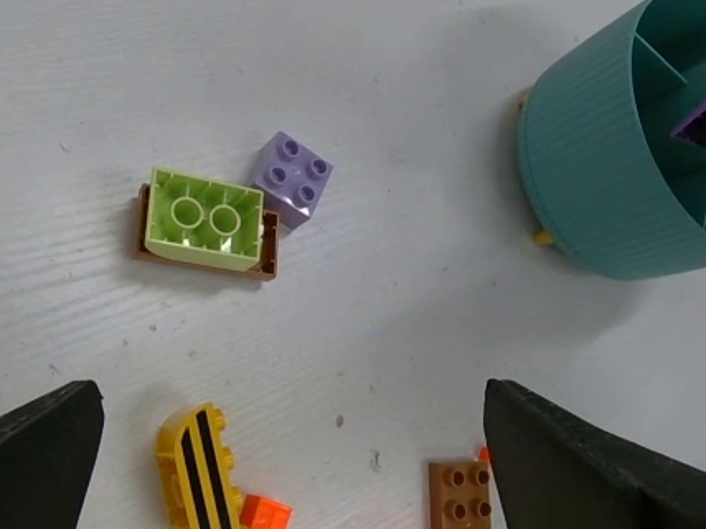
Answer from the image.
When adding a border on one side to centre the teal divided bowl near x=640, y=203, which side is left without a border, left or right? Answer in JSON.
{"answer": "left"}

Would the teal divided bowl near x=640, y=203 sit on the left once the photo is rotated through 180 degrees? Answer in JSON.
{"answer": "yes"}

